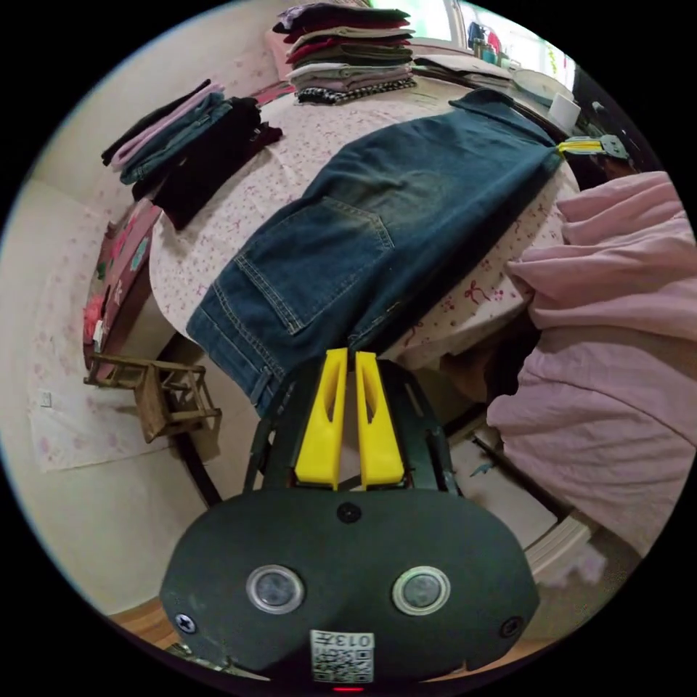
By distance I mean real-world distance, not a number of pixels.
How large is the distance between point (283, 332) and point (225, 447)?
4.774 ft

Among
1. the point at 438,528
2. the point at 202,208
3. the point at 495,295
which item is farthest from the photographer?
the point at 202,208

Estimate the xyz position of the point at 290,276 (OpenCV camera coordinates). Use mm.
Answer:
(-75, -94, 231)

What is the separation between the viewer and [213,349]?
0.25 metres

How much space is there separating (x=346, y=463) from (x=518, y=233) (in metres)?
1.14

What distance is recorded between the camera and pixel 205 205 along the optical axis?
1.167ft

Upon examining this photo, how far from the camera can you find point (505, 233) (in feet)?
0.68

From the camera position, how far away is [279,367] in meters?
0.23

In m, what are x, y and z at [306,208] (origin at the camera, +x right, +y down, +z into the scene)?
(-0.063, -0.197, 0.232)

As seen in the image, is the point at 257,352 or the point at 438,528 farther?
the point at 257,352

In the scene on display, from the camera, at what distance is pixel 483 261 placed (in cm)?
21.2

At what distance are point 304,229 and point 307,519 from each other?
0.917 ft

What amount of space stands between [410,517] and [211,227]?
53.7 centimetres

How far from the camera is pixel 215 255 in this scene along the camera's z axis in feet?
1.02

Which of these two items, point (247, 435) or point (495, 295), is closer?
point (495, 295)

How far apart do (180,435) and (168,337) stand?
764 mm

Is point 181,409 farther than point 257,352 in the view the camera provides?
Yes

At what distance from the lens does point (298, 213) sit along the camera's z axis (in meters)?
0.23

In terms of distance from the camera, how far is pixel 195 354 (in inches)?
51.82

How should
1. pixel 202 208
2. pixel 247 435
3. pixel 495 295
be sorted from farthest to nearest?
pixel 247 435 → pixel 202 208 → pixel 495 295

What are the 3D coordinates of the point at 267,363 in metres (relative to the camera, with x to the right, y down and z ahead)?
(-0.101, 0.012, 0.232)

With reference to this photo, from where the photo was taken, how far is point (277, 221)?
23.2 centimetres

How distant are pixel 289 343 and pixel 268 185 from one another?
0.35 m
